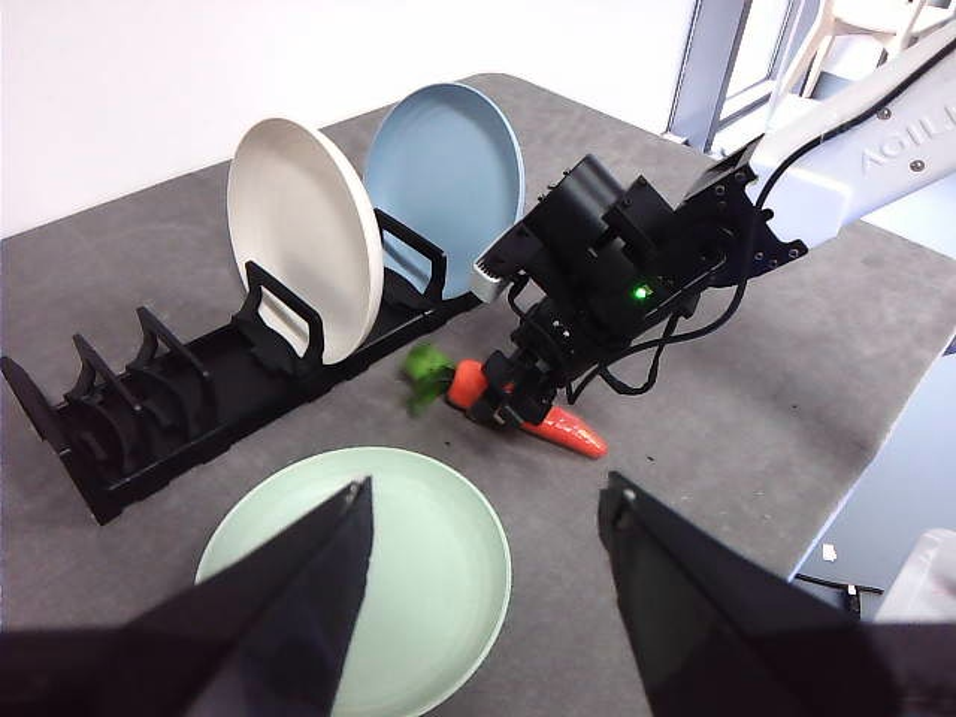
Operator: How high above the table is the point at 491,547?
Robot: approx. 2.2 cm
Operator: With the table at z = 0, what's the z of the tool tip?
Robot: approx. 32.2 cm
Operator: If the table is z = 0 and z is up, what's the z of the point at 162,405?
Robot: approx. 1.9 cm
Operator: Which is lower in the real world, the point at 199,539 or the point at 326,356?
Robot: the point at 199,539
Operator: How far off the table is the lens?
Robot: approx. 43.2 cm
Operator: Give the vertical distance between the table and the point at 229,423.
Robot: approx. 2.1 cm
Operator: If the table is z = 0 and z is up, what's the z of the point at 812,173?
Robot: approx. 26.7 cm
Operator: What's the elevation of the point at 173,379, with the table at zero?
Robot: approx. 2.0 cm
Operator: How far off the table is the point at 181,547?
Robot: approx. 0.0 cm
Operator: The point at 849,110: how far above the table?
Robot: approx. 30.0 cm
